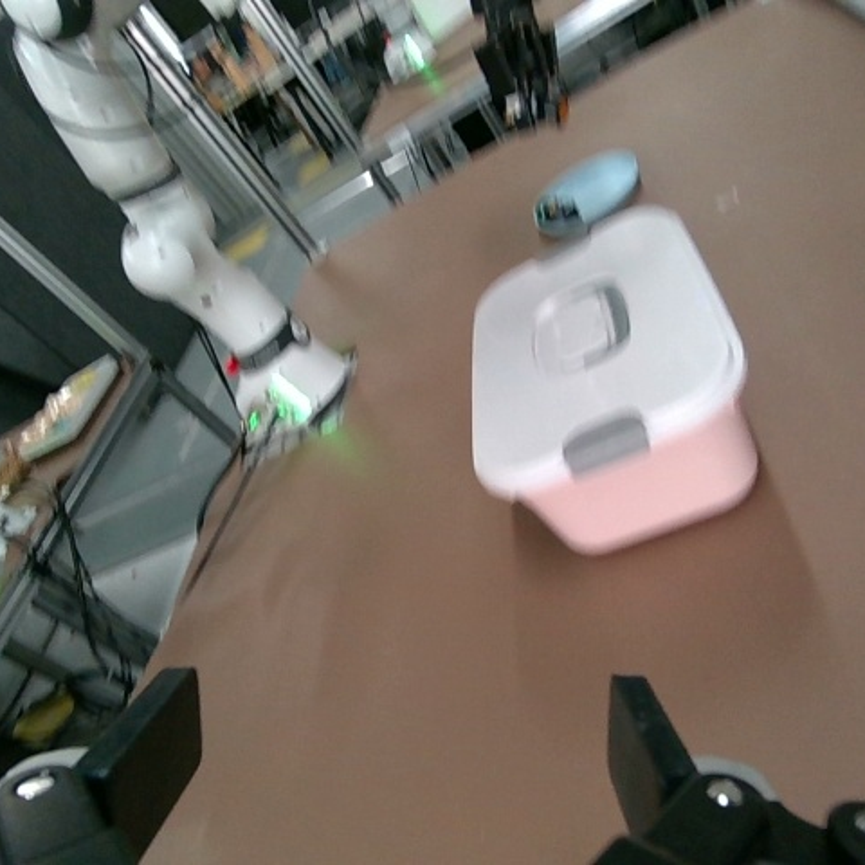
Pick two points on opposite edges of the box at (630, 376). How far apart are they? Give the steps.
True span ≈ 23.8 cm
Edges: (472, 435), (740, 336)
Span in pixels = √((740 - 472)² + (435 - 336)²) = 286 px
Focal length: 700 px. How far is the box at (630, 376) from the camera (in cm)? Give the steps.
Distance = focal length × true span / span in pixels = 700 × 23.8 / 286 = 58.3 cm
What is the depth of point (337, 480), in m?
1.014
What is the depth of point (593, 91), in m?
1.483
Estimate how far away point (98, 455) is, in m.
1.410
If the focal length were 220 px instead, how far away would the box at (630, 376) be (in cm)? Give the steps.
Distance = focal length × true span / span in pixels = 220 × 23.8 / 286 = 18.3 cm
